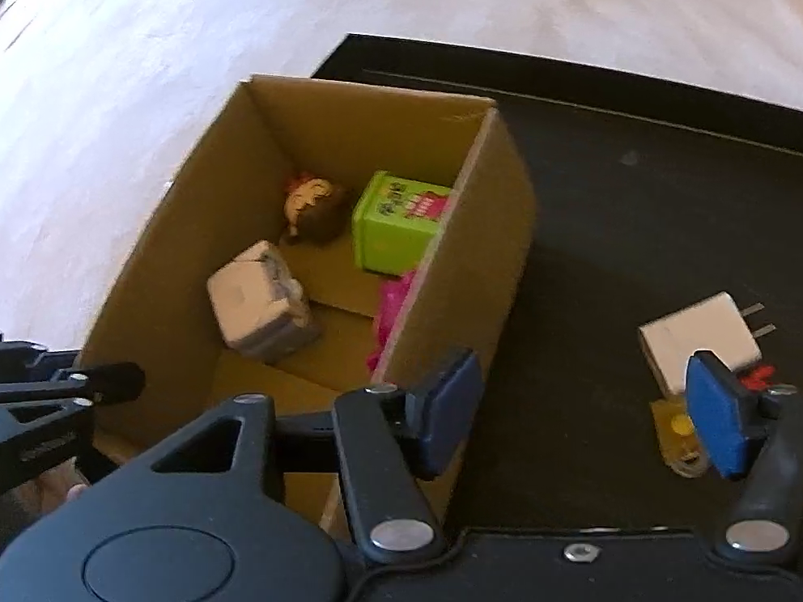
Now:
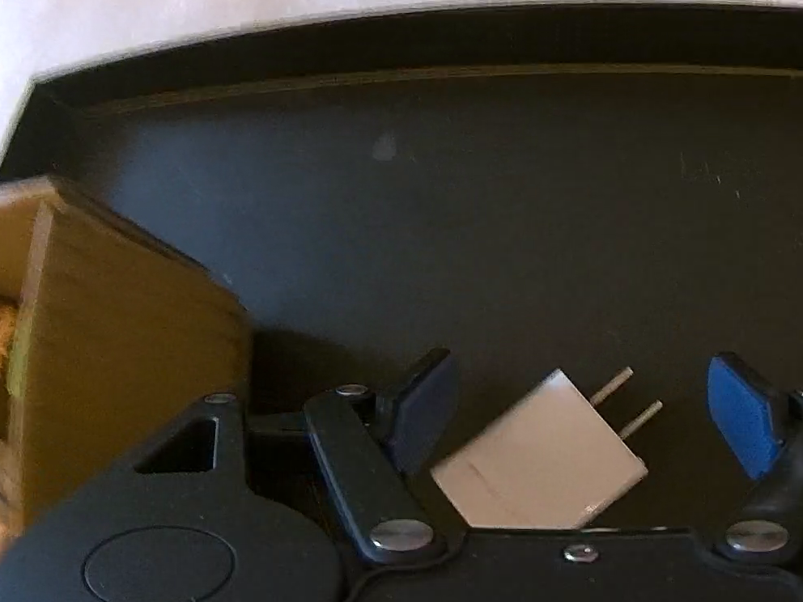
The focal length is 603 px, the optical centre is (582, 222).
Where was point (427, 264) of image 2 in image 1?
[647, 228]
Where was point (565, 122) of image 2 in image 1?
[741, 171]
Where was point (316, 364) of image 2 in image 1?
[562, 267]
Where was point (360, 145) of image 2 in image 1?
[614, 152]
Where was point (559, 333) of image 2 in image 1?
[718, 281]
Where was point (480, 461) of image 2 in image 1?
[667, 327]
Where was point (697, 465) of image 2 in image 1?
[781, 371]
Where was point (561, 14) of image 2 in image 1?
[754, 108]
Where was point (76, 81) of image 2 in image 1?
[391, 47]
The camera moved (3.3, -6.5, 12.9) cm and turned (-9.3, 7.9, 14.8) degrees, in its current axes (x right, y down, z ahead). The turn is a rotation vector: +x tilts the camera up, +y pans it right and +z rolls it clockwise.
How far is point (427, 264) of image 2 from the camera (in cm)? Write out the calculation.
In image 1: (647, 228)
Lens distortion: small
Corrected for the turn = (647, 228) rotated by (9.3, -7.9, -14.8) degrees = (551, 124)
Shift in y = 124 - 264 = -140 px
Pixels from centre = 124 - 222 = -98 px
Depth = (focal length * move down - pixels from centre * move ahead) / shift = (603 * (-6.5) - (-98) * 12.9) / (-140) = (-3919.5 - (-1264.2)) / (-140) = -2655.3 / (-140) = 19.0 cm
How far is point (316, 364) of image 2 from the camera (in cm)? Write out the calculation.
In image 1: (562, 267)
Lens distortion: too large to triangulate
Estimated depth ≈ 17.7 cm
